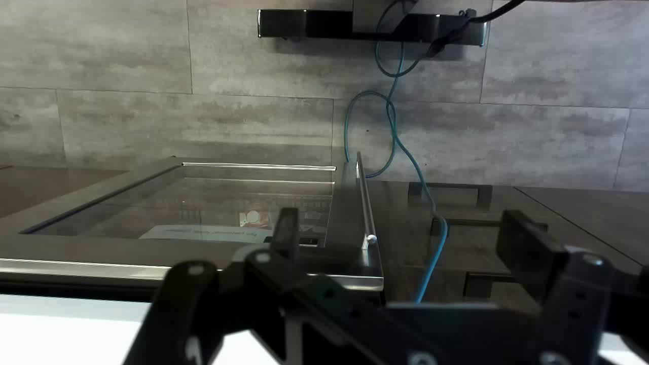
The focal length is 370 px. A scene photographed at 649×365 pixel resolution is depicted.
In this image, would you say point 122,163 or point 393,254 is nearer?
point 393,254

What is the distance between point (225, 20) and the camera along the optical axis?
1.07 metres

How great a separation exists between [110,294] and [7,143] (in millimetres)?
1142

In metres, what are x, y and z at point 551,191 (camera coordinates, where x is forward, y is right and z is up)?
(1.053, 0.634, -0.023)

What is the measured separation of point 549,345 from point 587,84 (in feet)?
4.08

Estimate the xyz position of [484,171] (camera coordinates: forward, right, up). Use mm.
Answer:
(1132, 477, 37)

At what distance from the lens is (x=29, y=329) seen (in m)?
0.39

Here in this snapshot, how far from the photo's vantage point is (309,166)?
1074 mm

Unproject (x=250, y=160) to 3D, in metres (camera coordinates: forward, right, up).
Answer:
(1.166, -0.241, 0.074)

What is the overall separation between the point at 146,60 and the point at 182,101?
15.5 cm

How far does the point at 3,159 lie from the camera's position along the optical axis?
4.019ft

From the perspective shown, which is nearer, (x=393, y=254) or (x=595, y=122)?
(x=393, y=254)

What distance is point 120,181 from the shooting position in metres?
0.80

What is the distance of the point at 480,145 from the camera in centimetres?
111.6

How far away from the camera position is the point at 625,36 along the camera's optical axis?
3.352 ft

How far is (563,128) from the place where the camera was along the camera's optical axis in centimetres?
108.9

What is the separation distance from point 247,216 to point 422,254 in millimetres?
325

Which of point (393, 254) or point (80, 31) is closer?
point (393, 254)

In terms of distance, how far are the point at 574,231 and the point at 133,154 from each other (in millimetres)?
1218

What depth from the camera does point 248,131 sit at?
1.15 meters

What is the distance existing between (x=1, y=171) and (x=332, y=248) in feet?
3.94
